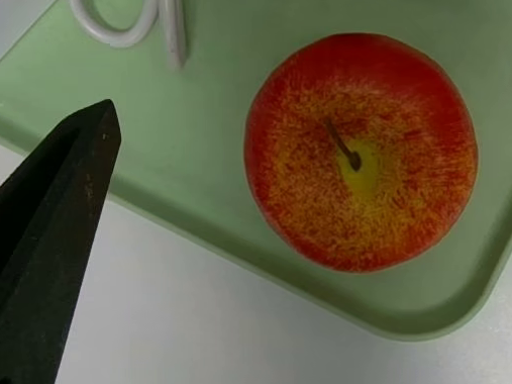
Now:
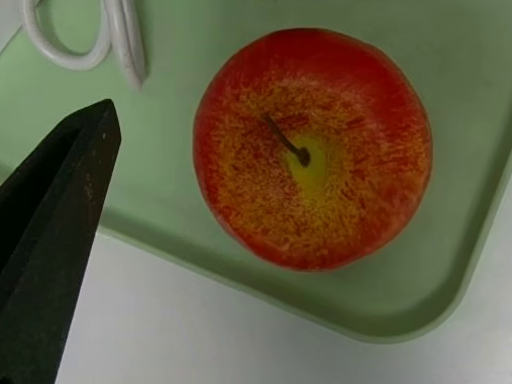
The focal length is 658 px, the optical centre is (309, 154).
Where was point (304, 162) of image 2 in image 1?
[355, 166]
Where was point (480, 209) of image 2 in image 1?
[507, 218]
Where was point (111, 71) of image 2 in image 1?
[152, 51]
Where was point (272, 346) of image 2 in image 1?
[291, 333]
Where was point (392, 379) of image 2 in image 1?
[406, 373]
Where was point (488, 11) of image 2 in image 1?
out of view
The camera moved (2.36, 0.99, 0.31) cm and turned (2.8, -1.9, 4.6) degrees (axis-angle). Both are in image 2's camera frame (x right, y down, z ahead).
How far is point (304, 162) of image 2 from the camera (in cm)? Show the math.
Match in image 1: (355, 166)
Lens distortion: small
With the camera's turn undone = (355, 166) rotated by (-2.8, 1.9, -4.6) degrees = (379, 194)
Disparity in x = 379 - 304 = 75 px
Pixels from centre = 379 - 309 = 70 px
Depth = (focal length · move right - pixels from centre · move ahead) / disparity = (658 · 2.36 - 70 · 0.31) / 75 = (1552.88 - 21.7) / 75 = 1531.18 / 75 = 20.4 cm
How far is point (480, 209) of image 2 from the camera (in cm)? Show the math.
Match in image 1: (507, 218)
Lens distortion: small
With the camera's turn undone = (507, 218) rotated by (-2.8, 1.9, -4.6) degrees = (538, 234)
Disparity in x = 538 - 480 = 58 px
Pixels from centre = 538 - 309 = 229 px
Depth = (focal length · move right - pixels from centre · move ahead) / disparity = (658 · 2.36 - 229 · 0.31) / 58 = (1552.88 - 70.99) / 58 = 1481.89 / 58 = 25.5 cm
